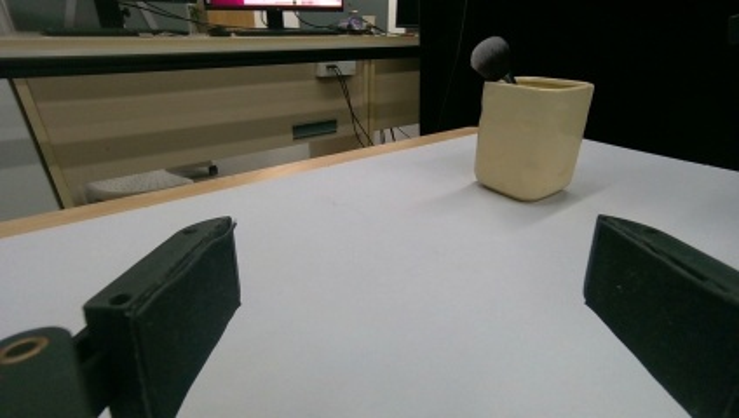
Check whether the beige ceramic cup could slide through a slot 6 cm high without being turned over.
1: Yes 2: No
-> 2
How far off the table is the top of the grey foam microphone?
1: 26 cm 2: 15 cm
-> 2
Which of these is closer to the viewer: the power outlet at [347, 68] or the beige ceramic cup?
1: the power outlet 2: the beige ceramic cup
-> 2
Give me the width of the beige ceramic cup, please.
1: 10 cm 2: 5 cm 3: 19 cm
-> 1
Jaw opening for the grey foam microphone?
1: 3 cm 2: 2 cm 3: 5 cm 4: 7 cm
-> 1
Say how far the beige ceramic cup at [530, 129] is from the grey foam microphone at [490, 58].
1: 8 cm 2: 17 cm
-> 1
